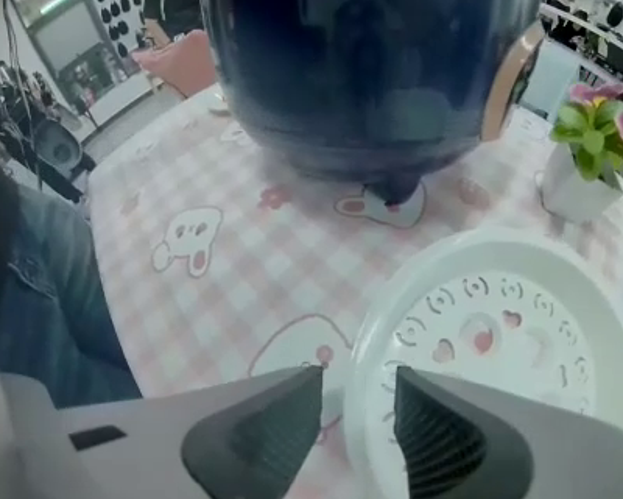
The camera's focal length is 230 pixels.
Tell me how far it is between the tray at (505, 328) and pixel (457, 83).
179 mm

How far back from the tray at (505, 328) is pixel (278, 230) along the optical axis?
93 mm

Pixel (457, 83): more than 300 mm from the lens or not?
no

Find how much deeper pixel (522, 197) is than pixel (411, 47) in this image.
99 mm

